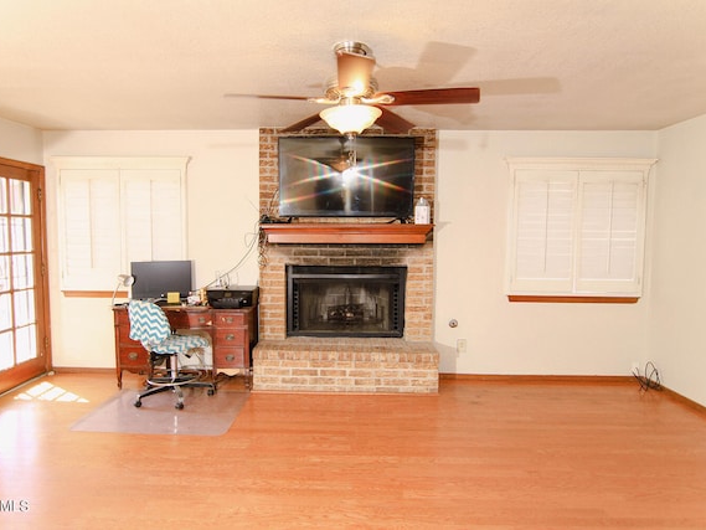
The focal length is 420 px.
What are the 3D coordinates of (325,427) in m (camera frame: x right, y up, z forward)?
(-0.20, -1.19, 3.03)

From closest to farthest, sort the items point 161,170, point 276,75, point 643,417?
point 276,75, point 643,417, point 161,170

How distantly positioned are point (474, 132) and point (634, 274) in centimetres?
202

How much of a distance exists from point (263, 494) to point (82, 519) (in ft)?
2.91

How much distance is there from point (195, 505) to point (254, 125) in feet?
10.0

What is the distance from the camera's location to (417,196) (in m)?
3.97

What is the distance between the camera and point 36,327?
3952 mm

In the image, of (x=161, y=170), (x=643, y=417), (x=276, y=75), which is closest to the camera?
(x=276, y=75)

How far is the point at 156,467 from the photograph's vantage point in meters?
2.48

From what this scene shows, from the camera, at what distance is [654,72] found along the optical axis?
2.55 meters

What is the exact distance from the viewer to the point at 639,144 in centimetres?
401

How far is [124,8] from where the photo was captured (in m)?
1.77

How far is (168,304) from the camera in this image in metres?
3.73

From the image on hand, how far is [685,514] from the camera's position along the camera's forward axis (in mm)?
2196

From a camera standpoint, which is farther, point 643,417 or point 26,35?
point 643,417

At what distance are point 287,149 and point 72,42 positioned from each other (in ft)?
6.22

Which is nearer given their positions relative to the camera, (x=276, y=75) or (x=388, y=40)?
(x=388, y=40)

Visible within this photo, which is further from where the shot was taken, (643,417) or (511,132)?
(511,132)

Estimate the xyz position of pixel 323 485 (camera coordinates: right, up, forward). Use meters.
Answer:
(-0.17, -1.25, 2.34)

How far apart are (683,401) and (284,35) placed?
13.9ft

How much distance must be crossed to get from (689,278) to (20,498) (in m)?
4.98

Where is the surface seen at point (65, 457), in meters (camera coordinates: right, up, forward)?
(-1.82, -1.22, 2.56)

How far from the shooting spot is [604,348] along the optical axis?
162 inches
